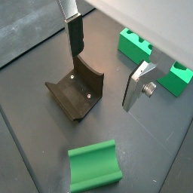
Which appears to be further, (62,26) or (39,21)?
(62,26)

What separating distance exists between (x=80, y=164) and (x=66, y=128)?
0.08 m

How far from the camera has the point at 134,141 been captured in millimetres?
288

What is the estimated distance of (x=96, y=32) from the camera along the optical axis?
1.571ft

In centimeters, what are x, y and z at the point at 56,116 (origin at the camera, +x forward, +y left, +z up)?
(31.6, 10.3, -4.0)

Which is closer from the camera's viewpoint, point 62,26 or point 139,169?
point 139,169

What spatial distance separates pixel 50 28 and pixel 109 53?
24.2 centimetres

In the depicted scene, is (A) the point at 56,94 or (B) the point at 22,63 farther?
(B) the point at 22,63

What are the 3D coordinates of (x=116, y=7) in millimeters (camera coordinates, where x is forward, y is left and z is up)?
(76, -14, 44)

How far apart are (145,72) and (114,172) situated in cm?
17.9

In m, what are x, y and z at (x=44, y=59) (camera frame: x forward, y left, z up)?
(0.411, 0.176, 0.098)

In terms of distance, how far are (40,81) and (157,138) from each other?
13.92 inches

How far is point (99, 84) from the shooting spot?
31.2cm

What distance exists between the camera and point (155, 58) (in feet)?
0.30

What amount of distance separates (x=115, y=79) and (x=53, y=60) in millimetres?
218

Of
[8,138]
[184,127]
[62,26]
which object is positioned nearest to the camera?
[8,138]

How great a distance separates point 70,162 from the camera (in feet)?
0.80

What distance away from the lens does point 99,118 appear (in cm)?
31.4

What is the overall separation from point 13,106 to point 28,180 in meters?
0.17

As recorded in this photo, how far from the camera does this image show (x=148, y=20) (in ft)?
0.22

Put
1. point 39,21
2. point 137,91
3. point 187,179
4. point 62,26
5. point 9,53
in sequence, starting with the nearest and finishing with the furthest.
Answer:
point 137,91
point 187,179
point 9,53
point 39,21
point 62,26

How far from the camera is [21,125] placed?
0.998 ft

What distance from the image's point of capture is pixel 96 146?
0.813 feet
